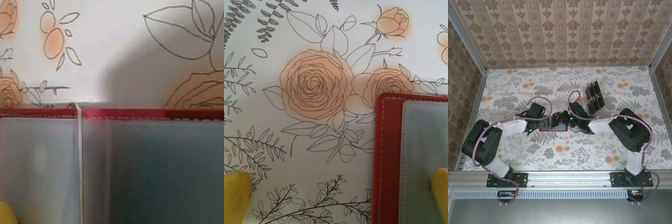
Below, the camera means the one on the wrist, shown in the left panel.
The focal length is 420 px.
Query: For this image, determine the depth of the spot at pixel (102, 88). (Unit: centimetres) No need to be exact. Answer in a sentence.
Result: The camera sees the spot at pixel (102, 88) at a depth of 14 centimetres.
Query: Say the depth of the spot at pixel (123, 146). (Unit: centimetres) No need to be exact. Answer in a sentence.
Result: Along the camera's viewing axis, the spot at pixel (123, 146) is 13 centimetres out.
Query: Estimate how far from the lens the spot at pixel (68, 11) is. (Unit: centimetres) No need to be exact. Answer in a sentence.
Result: From the lens, the spot at pixel (68, 11) is about 16 centimetres away.
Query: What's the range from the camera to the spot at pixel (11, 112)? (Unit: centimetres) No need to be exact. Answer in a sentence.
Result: The distance from the camera to the spot at pixel (11, 112) is 17 centimetres.
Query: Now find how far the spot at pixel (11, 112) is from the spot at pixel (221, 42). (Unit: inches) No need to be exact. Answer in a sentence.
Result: The distance separating the spot at pixel (221, 42) and the spot at pixel (11, 112) is roughly 4 inches.
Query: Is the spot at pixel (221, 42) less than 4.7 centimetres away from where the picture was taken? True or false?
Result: False.
